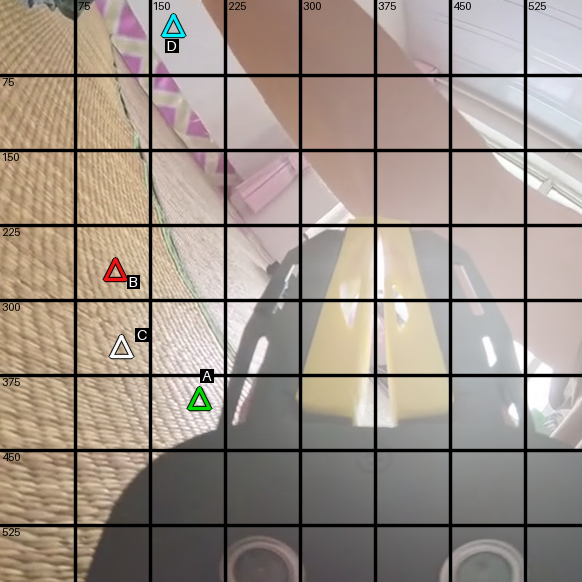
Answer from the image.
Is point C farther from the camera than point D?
No
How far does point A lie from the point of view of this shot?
Its depth is about 0.361 meters.
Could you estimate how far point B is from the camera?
Somewhere near 0.393 meters.
